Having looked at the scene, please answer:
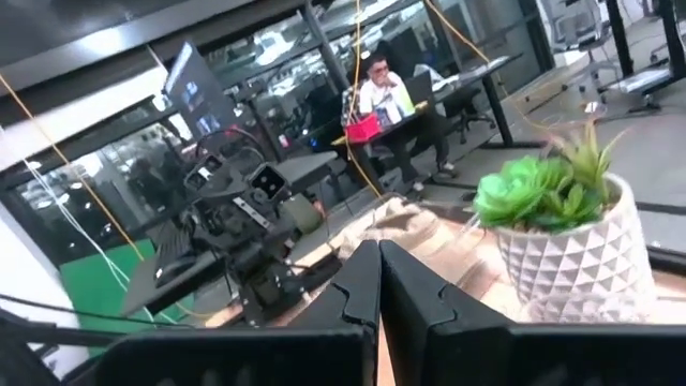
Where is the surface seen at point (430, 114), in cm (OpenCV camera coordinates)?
(74.3, -72.3, 315.2)

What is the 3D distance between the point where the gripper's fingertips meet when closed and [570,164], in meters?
0.31

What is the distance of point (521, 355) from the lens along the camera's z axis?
0.04 m

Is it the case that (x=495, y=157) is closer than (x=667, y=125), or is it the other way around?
(x=667, y=125)

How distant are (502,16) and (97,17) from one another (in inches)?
176.12

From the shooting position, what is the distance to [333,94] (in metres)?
3.86

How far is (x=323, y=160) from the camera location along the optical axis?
50.16 inches

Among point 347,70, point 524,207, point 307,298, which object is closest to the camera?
point 524,207

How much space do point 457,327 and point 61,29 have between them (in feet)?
13.66

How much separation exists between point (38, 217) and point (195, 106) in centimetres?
290.8

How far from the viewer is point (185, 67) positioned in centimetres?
120.0

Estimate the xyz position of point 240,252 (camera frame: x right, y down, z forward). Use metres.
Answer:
(-0.198, 0.107, 0.643)

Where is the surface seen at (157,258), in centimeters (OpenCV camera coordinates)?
(-70.4, 23.8, 127.8)

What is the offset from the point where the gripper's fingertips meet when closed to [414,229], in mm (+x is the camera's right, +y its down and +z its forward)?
(86, 34, 402)

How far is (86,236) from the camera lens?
3.27m

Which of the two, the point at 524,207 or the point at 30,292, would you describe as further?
the point at 30,292

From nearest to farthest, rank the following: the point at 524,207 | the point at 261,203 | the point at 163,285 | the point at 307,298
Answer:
the point at 524,207 → the point at 261,203 → the point at 307,298 → the point at 163,285

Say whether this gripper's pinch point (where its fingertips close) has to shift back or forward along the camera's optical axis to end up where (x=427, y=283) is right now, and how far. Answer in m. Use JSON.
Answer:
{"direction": "back", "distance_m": 0.034}

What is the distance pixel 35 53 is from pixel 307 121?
2431 mm

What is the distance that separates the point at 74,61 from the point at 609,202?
4.03m

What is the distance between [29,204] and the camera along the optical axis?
10.153 feet

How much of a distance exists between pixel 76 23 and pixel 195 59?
293.1 centimetres

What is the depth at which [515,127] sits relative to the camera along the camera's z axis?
369.7cm

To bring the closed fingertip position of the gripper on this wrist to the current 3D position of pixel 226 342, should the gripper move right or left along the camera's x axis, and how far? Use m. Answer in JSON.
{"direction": "left", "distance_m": 0.022}

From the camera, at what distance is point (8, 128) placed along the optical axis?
117.66 inches

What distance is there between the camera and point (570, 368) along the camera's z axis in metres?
0.04
